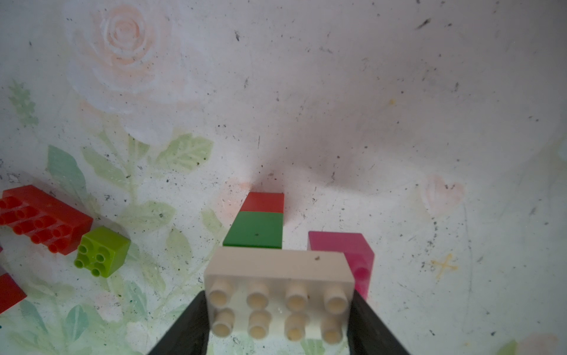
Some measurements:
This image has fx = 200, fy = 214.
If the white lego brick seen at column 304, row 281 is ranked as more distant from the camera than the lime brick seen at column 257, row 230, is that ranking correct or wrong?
Wrong.
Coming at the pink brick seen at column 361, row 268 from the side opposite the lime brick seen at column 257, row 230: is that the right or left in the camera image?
Right.
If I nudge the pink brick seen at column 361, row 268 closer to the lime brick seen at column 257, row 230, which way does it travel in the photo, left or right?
Left.
